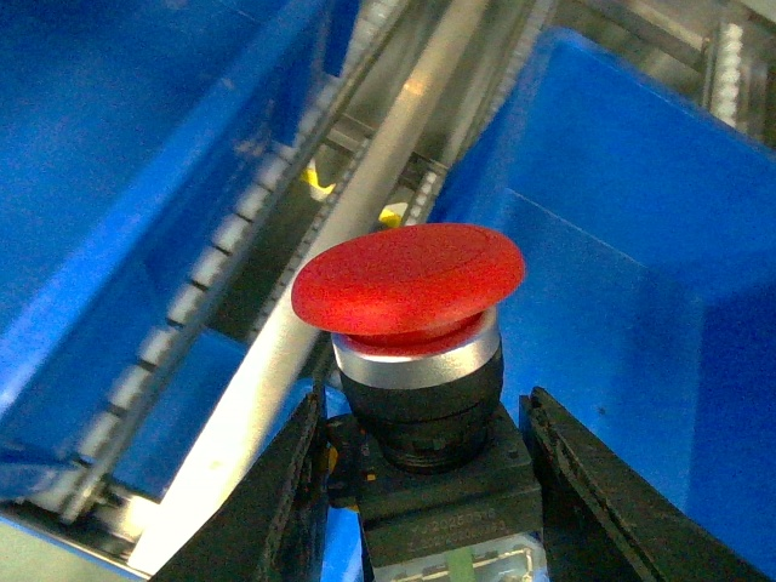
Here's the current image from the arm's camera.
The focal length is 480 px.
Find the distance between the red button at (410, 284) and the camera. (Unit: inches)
2.7

